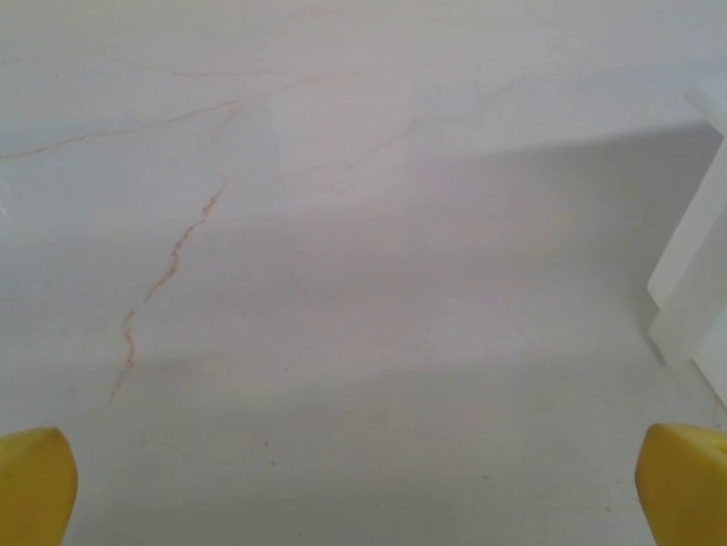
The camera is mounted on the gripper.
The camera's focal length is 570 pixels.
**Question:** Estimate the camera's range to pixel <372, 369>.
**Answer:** It's 183 mm away.

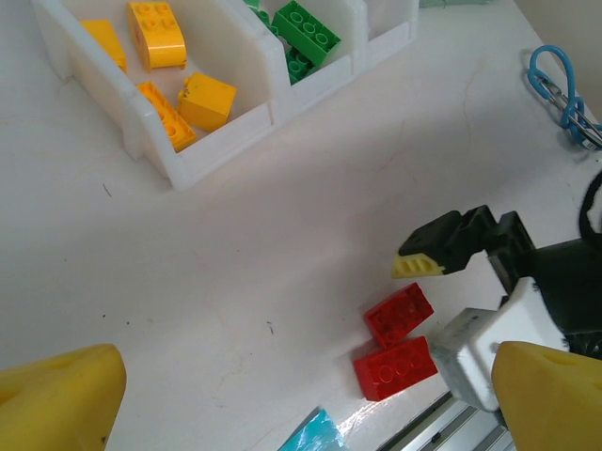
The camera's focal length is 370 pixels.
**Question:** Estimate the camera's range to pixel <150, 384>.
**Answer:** It's 248 mm away.

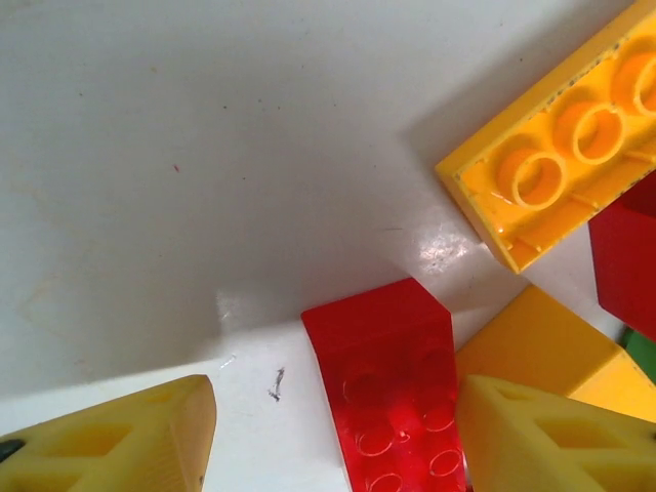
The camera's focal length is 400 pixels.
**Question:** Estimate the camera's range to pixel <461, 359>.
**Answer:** It's 116 mm away.

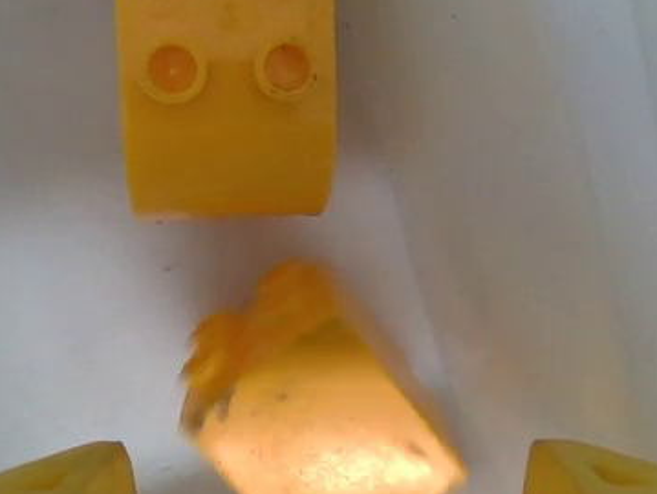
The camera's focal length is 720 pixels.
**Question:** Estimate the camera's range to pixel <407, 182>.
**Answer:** It's 136 mm away.

